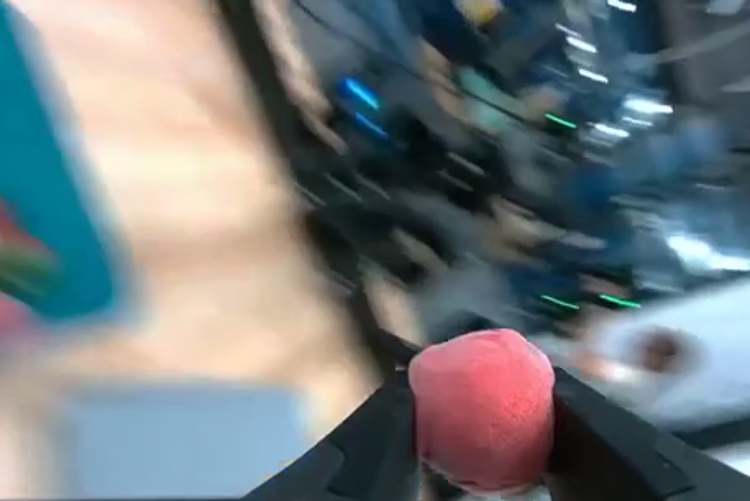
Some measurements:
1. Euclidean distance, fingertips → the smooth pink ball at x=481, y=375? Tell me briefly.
roughly 1.8 centimeters
